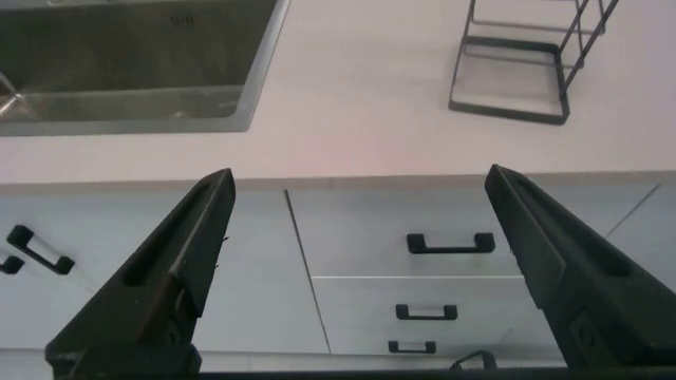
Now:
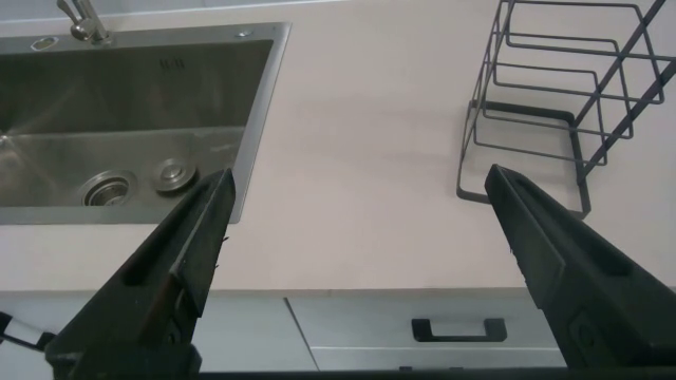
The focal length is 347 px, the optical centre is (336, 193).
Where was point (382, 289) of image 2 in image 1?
[378, 177]
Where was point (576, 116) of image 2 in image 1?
[559, 46]
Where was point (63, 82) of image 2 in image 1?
[77, 39]
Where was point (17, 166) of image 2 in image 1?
[28, 117]
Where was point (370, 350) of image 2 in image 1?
[368, 282]
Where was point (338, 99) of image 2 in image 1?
[338, 39]
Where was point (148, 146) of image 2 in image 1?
[156, 103]
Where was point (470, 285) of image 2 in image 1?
[459, 173]
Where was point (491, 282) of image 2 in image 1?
[479, 170]
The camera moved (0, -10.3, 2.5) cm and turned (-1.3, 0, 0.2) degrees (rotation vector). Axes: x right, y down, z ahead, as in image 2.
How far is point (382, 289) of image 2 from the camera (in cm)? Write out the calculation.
Match in image 1: (378, 177)
Lens distortion: small
Corrected for the turn = (378, 177) rotated by (1.3, 0, -0.2) degrees = (378, 169)
Shift in y = 169 - 289 = -120 px
Pixels from centre = 169 - 193 = -24 px
Depth = (focal length * move down - pixels from centre * move ahead) / shift = (347 * (-10.3) - (-24) * 2.5) / (-120) = (-3574.1 - (-60)) / (-120) = -3514.1 / (-120) = 29.3 cm
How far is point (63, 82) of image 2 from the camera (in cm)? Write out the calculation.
Match in image 1: (77, 39)
Lens distortion: small
Corrected for the turn = (77, 39) rotated by (1.3, 0, -0.2) degrees = (74, 30)
Shift in y = 30 - 82 = -52 px
Pixels from centre = 30 - 193 = -163 px
Depth = (focal length * move down - pixels from centre * move ahead) / shift = (347 * (-10.3) - (-163) * 2.5) / (-52) = (-3574.1 - (-407.5)) / (-52) = -3166.6 / (-52) = 60.9 cm
